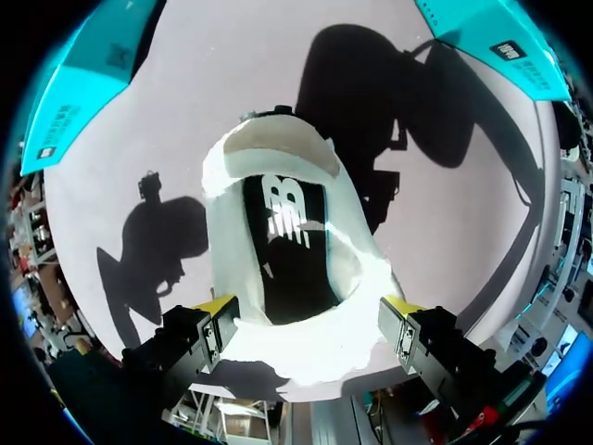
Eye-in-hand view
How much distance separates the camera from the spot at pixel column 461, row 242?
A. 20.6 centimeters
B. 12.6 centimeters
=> A. 20.6 centimeters
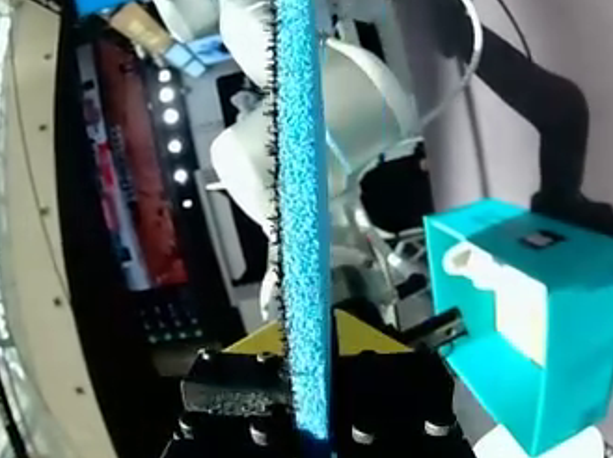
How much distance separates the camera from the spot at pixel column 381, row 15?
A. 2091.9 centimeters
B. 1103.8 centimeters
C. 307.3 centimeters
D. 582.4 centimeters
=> C. 307.3 centimeters
